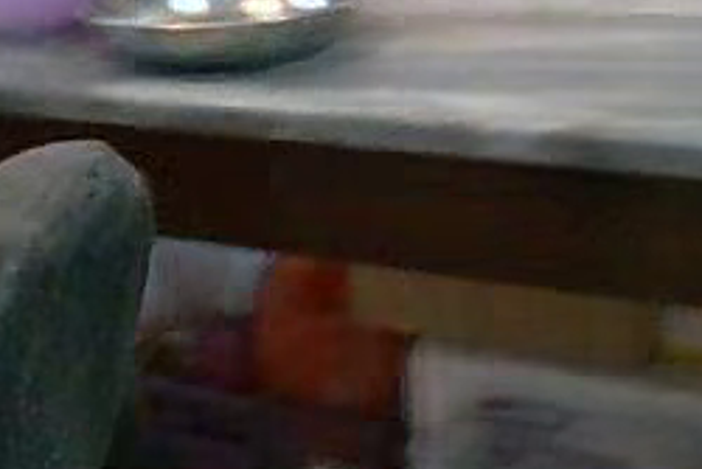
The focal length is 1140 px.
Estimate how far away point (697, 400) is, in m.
1.015
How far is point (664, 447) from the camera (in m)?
1.009
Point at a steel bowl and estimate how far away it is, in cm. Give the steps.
Position in the image: (231, 1)
Opposite edges: (94, 11), (352, 11)
Apparent size = 352 − 94 = 258 px
Physical size ≈ 15.1 cm
Distance = focal length × physical size ÷ apparent size = 1140 × 15.1 ÷ 258 = 66.7 cm
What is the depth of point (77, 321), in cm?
8.2
